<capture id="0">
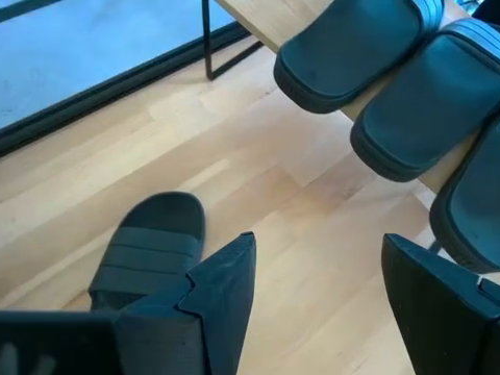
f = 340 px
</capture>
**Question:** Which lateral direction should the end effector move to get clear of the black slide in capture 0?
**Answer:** Left

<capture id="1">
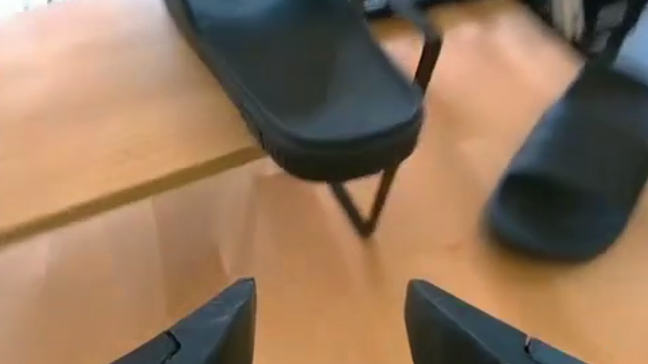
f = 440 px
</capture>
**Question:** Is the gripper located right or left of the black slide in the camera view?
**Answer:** Left

